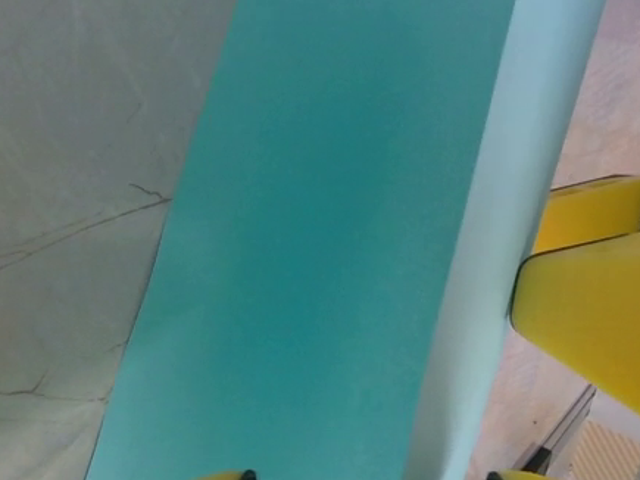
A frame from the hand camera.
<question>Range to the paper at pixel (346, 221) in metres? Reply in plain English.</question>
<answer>Approximately 0.097 meters.</answer>
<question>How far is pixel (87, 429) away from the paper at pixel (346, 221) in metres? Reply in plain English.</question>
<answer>Roughly 0.064 meters in a straight line.</answer>
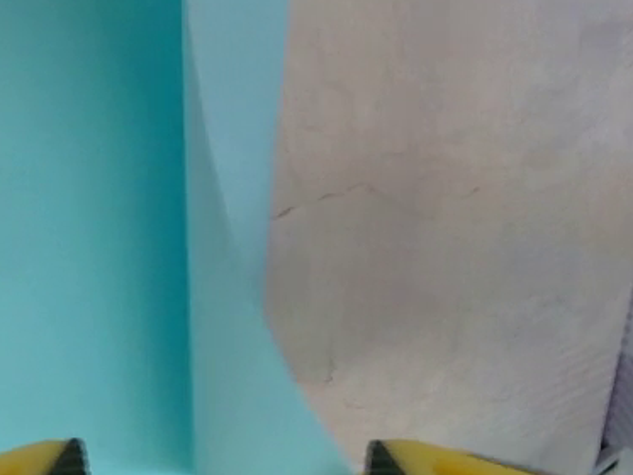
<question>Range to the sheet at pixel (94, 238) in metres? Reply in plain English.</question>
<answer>Approximately 0.182 meters.</answer>
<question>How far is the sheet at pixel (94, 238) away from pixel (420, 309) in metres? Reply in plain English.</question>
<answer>Roughly 0.190 meters in a straight line.</answer>
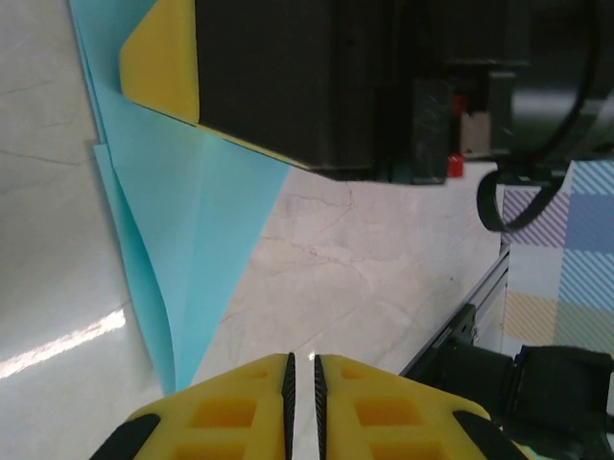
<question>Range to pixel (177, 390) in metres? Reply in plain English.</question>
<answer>Approximately 0.149 meters.</answer>
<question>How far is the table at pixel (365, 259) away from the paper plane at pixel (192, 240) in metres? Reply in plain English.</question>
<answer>Roughly 0.140 meters in a straight line.</answer>
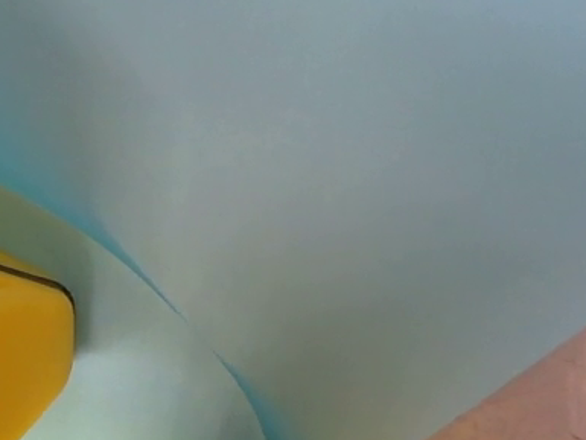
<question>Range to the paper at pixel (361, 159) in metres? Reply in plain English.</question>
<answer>Approximately 0.080 meters.</answer>
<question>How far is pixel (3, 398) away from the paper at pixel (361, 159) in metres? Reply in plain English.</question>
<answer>Roughly 0.056 meters in a straight line.</answer>
